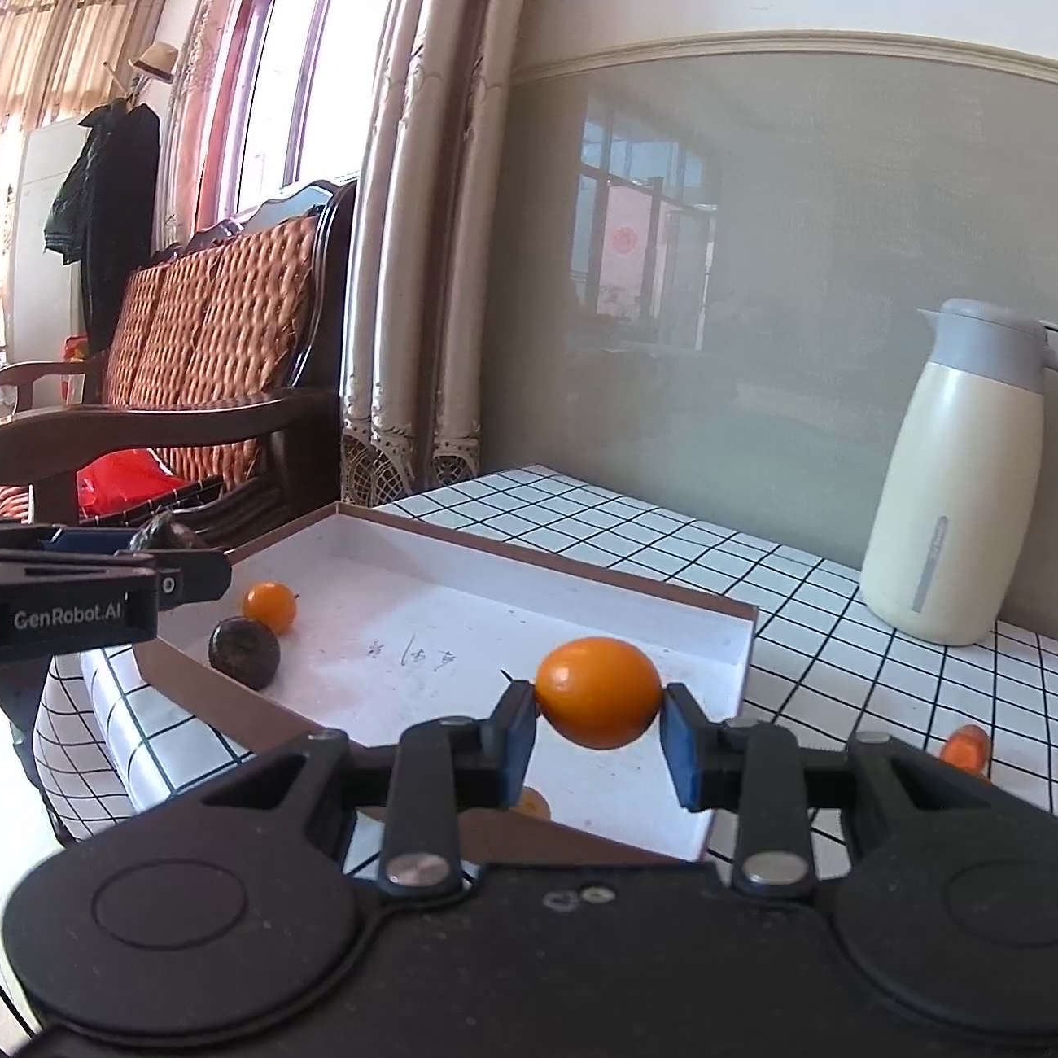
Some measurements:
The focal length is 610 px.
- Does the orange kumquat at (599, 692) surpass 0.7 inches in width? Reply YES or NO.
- YES
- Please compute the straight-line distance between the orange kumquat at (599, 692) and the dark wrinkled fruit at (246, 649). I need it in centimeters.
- 26 centimeters
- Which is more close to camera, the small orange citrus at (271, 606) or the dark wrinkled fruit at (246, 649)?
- The dark wrinkled fruit
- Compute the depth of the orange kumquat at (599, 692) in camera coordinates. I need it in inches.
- 5 inches
